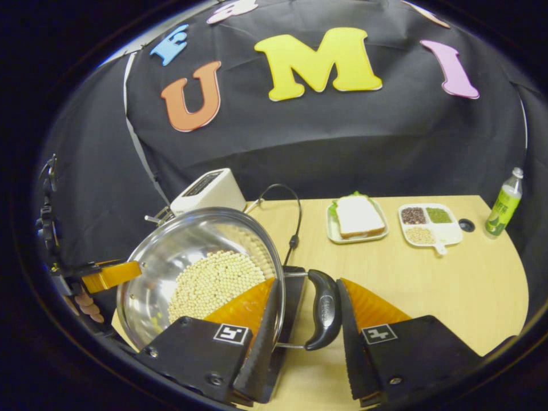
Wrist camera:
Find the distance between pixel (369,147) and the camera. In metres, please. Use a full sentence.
Pixel (369,147) sits 0.516m from the camera.
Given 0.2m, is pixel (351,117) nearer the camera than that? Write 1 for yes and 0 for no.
0
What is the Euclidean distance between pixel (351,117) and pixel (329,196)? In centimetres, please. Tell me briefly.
Straight-line distance, pixel (351,117) to pixel (329,196): 34.5cm.
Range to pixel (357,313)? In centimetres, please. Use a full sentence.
Pixel (357,313) is at a depth of 8.0cm.
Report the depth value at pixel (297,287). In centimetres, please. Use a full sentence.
The depth of pixel (297,287) is 28.8cm.
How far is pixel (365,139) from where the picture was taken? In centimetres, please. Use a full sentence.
The camera sees pixel (365,139) at a depth of 50.5cm.
